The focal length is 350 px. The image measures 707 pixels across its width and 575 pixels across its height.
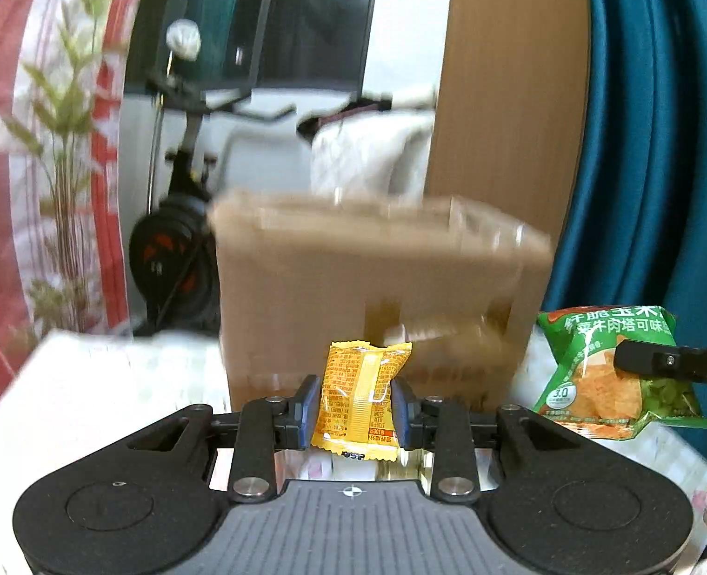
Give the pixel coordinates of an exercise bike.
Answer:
[174, 246]

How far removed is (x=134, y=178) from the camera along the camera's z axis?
43.47 inches

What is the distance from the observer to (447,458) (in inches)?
2.67

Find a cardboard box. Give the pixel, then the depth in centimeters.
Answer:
[370, 284], 24.5 centimeters

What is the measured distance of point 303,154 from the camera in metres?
1.16

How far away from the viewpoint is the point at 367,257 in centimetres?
23.6

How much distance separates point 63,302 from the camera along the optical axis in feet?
2.13

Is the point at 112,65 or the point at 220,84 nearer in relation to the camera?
the point at 112,65

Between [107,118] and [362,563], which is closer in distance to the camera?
[362,563]

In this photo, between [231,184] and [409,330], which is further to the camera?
[231,184]

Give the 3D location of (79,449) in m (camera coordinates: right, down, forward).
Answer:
(-0.259, 0.149, 0.220)

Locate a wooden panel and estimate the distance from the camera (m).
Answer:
(509, 103), 0.625 m

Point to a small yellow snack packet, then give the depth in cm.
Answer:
(360, 396), 13.5 cm

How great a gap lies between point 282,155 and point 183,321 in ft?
2.35

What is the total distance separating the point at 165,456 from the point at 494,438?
84mm

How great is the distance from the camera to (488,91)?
61.7cm

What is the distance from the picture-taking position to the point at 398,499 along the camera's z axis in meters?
0.06

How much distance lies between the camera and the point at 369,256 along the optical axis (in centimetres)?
23.6

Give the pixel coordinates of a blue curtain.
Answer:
[662, 149]

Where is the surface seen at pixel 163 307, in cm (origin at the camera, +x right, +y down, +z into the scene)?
(-71.0, 6.8, 115.1)

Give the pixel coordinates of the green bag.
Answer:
(612,373)

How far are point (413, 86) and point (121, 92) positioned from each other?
93.9cm

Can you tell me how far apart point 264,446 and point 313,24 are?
144.7 centimetres
